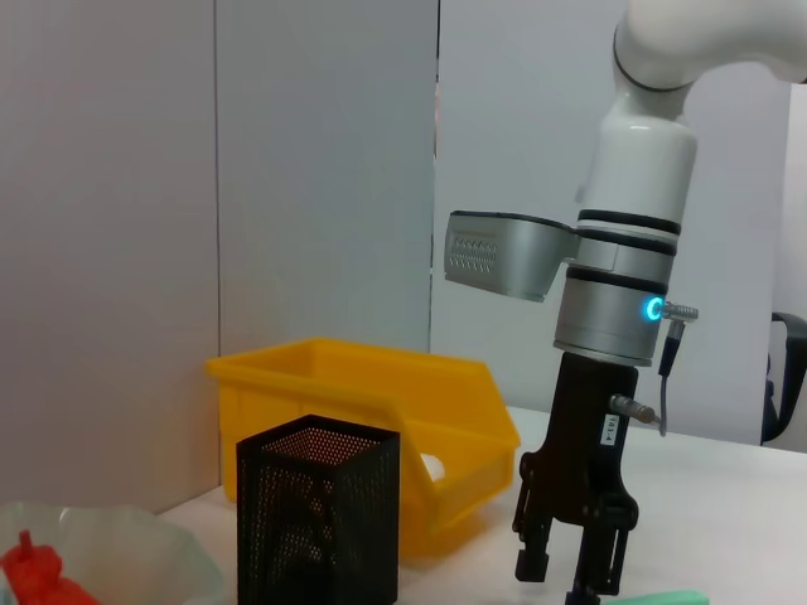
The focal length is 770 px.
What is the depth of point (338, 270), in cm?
80.4
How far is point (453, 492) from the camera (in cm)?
53.4
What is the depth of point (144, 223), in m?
0.57
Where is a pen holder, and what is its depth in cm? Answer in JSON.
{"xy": [318, 478], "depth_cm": 42.0}
